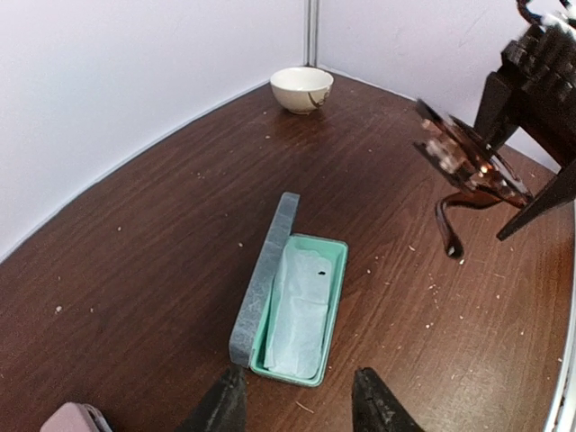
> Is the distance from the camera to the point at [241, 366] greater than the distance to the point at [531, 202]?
yep
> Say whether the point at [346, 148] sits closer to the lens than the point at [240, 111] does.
yep
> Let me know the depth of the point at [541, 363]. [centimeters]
Its depth is about 24.2 centimetres.
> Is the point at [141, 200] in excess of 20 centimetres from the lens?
yep
